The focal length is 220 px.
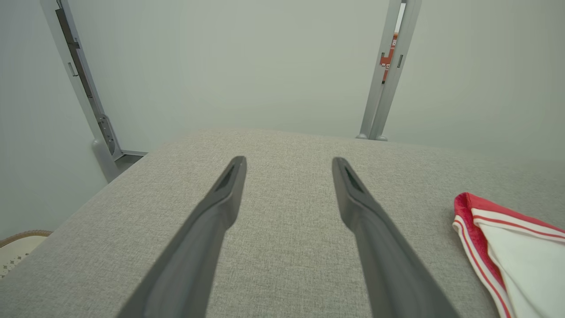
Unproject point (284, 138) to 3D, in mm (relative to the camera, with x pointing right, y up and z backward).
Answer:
(2, 28, -421)

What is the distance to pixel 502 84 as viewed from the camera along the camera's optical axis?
0.62 metres

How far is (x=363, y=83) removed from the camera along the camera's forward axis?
26.52 inches

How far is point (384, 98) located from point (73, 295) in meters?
0.79

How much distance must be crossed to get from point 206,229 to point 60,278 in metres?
0.24

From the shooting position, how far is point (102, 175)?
2.233 feet

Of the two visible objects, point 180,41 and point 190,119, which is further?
point 190,119

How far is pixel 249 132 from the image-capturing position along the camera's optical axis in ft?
1.47

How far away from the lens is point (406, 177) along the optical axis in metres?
0.32

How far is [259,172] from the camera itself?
31.9 cm

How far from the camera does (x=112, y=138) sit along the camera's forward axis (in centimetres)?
87.7

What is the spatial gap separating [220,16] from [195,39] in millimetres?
109

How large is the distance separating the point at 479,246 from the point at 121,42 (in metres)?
0.98

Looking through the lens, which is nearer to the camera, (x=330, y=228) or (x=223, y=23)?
(x=330, y=228)

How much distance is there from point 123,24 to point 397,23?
82.5cm

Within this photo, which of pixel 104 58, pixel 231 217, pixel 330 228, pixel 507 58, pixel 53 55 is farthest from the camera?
pixel 104 58

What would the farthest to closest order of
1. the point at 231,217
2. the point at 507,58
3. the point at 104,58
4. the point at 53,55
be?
the point at 104,58 → the point at 507,58 → the point at 53,55 → the point at 231,217

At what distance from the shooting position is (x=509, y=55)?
581 mm

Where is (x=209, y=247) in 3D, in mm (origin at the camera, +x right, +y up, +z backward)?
(-23, -30, -67)

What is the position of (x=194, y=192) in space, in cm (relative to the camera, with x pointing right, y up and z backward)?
(-11.8, -5.3, -28.4)

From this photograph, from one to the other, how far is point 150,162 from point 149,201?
4.50 inches

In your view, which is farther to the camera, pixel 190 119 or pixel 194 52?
pixel 190 119

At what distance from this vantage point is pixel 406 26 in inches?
22.88
